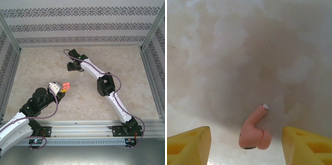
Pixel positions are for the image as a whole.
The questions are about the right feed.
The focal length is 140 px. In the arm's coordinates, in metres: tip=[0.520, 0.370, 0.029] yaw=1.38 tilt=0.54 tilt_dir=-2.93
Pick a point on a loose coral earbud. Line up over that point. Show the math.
Loose coral earbud: pixel (254, 131)
Spot straight below the gripper: (248, 130)
Error right in the image ≈ 0.004 m
Error up in the image ≈ -0.001 m
Image right, in the arm's axes = (cos(yaw), sin(yaw)) = (cos(1.38), sin(1.38)) = (0.190, 0.982)
Image up, in the arm's axes = (-sin(yaw), cos(yaw)) = (-0.982, 0.190)
Move = error right · image right + error up · image up = 0.004 · (0.190, 0.982) + (-0.001) · (-0.982, 0.190) = (0.002, 0.004) m
Target = tip + move = (0.520, 0.370) + (0.002, 0.004) = (0.522, 0.374) m
Length of the move = √(0.002² + 0.004²) = 0.004 m
Lined up already (within 0.02 m)? 0.004 < 0.02, so yes
